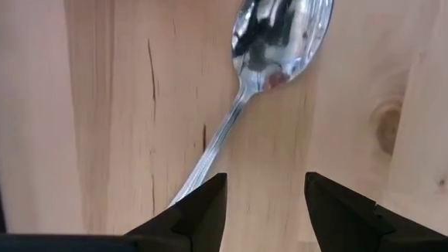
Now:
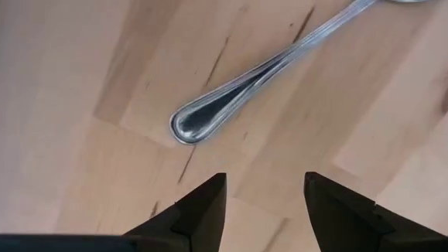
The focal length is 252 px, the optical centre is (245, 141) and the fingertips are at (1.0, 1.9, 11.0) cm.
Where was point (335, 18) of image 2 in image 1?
[227, 114]
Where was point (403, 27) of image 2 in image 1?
[293, 102]
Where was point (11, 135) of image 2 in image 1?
out of view
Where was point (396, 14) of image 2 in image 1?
[279, 95]
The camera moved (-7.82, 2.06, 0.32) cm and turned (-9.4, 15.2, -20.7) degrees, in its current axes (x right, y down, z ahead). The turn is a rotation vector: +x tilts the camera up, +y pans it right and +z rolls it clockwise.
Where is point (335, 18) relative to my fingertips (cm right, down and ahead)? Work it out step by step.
Same point in image 1: (227, 114)
Lens distortion: small
Corrected for the turn = (227, 114) rotated by (9.4, -15.2, 20.7) degrees = (176, 51)
Disparity in x = 176 - 335 = -159 px
Pixels from centre = 176 - 245 = -69 px
Depth = (focal length * move right - pixels from centre * move ahead) / disparity = (252 * (-7.82) - (-69) * 0.32) / (-159) = (-1970.64 - (-22.08)) / (-159) = -1948.56 / (-159) = 12.3 cm
Right of the camera = (x - centre x) * depth / focal length = (335 - 245) * 12.3 / 252 = 4.4 cm
Down from the camera = (y - centre y) * depth / focal length = (18 - 141) * 12.3 / 252 = -6.0 cm
Offset = (right, down, depth) - fingertips = (4.4, -6.0, 12.3) - (1.0, 1.9, 11.0) = (3.4, -7.9, 1.3) cm
Is that point where the fingertips would close? no
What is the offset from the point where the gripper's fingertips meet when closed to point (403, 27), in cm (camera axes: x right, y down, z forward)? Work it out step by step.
Same point in image 1: (293, 102)
Lens distortion: small
Corrected for the turn = (293, 102) rotated by (9.4, -15.2, 20.7) degrees = (246, 68)
Disparity in x = 246 - 403 = -157 px
Pixels from centre = 246 - 245 = 1 px
Depth = (focal length * move right - pixels from centre * move ahead) / disparity = (252 * (-7.82) - 1 * 0.32) / (-157) = (-1970.64 - 0.32) / (-157) = -1970.96 / (-157) = 12.6 cm
Right of the camera ≈ 8.1 cm
Down from the camera ≈ -5.8 cm
Offset = (right, down, depth) - fingertips = (8.1, -5.8, 12.6) - (1.0, 1.9, 11.0) = (7.1, -7.7, 1.6) cm
Is that point where the fingertips would close? no
